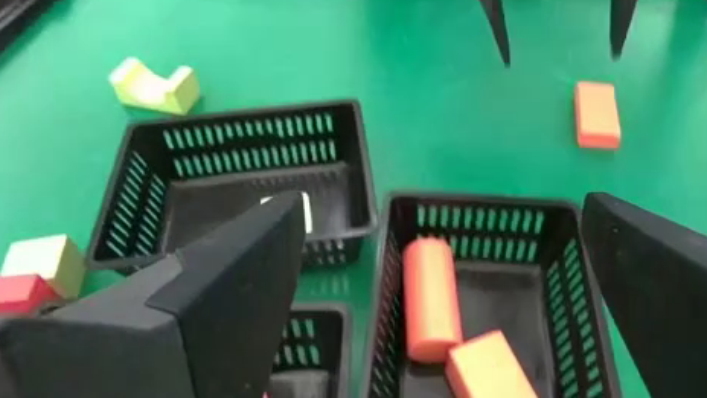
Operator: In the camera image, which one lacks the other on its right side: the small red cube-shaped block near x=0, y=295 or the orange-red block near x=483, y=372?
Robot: The orange-red block
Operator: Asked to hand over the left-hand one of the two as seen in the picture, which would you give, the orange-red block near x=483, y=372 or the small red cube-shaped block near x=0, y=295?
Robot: The small red cube-shaped block
